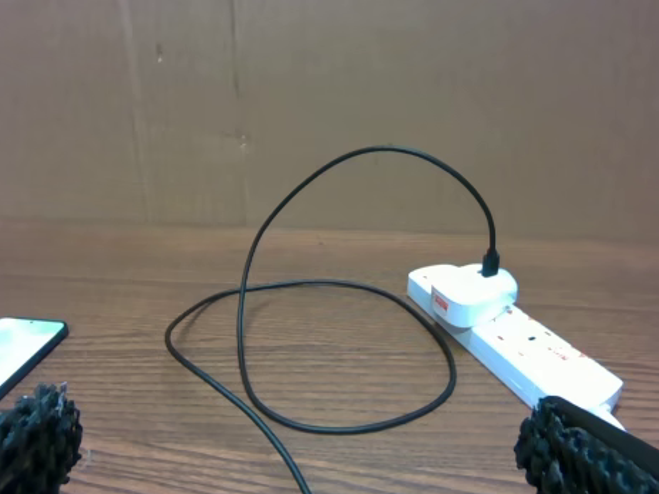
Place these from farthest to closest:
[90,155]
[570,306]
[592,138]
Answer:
1. [90,155]
2. [592,138]
3. [570,306]

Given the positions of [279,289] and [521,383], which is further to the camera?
[279,289]

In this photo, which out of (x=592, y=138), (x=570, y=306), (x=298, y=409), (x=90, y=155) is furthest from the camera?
(x=90, y=155)

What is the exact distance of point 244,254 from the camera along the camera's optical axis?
0.569 meters

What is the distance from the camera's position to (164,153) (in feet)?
2.027

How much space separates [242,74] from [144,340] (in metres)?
0.342

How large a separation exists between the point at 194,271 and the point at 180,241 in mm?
92

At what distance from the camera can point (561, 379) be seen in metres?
0.333

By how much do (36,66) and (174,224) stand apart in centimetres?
26.8

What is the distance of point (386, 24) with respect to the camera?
531mm

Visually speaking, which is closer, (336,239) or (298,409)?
(298,409)

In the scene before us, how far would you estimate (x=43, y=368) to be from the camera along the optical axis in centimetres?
37.6

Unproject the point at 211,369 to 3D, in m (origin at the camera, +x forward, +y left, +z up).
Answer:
(0.376, 0.098, -0.101)

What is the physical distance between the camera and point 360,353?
1.306 feet

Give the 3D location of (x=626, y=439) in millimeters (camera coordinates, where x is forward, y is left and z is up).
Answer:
(74, -47, -30)

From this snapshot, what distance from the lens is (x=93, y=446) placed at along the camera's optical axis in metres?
0.305

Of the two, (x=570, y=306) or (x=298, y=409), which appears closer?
(x=298, y=409)

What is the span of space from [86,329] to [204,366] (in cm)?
13.4

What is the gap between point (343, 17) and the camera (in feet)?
1.744

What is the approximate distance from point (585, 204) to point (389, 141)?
264mm

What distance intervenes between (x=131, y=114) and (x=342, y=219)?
313mm

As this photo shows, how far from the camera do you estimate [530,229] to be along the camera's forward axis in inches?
24.40

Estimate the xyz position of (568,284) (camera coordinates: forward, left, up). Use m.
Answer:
(0.507, -0.258, -0.040)
